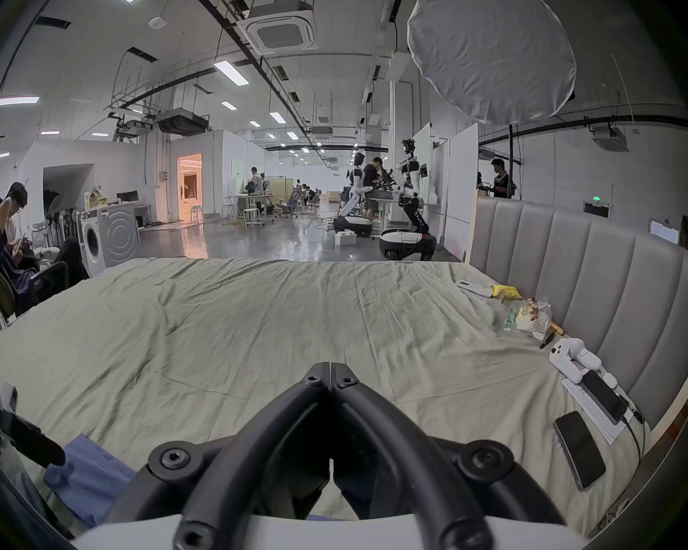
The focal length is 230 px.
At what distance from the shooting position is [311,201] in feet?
21.31

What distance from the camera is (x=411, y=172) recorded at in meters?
2.39

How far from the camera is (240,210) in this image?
6.16 metres

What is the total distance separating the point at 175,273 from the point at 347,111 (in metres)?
7.75

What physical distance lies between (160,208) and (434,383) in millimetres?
8040

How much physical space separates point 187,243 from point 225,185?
323.6 centimetres

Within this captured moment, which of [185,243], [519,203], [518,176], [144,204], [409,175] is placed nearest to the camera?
[519,203]

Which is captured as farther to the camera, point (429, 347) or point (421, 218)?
point (421, 218)

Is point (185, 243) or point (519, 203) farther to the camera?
point (185, 243)

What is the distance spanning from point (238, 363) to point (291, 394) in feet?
1.25

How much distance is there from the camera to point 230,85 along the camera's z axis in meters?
4.50

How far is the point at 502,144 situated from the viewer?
621.0 cm

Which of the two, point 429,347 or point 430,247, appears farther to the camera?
point 430,247

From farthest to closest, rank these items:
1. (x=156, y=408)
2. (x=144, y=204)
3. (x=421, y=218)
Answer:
1. (x=144, y=204)
2. (x=421, y=218)
3. (x=156, y=408)

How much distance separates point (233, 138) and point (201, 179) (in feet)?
5.49

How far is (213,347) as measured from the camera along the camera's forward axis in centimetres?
41.9

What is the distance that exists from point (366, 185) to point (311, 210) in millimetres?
2941

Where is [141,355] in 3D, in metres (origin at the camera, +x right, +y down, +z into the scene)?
(-0.432, 0.179, 0.335)

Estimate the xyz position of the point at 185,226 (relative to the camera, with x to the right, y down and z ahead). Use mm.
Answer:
(-4374, -1328, 5139)

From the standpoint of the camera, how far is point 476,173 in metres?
2.13

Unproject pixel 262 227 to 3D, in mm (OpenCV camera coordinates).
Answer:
(-1938, -1133, 5055)

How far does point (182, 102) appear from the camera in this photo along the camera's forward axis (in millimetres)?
4160

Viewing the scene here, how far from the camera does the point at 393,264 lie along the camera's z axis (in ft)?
3.40
